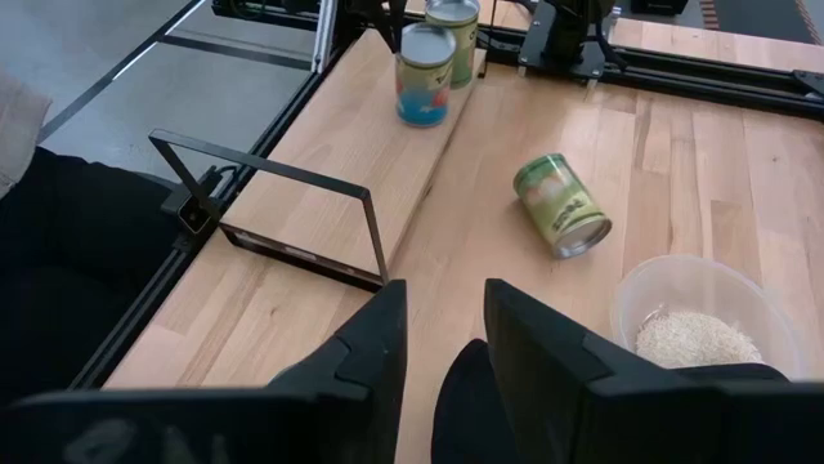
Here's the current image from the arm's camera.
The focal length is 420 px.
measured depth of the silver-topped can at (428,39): 465 mm
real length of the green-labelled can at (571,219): 116 mm
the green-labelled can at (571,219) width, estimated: 62 mm
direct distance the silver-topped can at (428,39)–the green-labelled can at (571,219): 252 mm
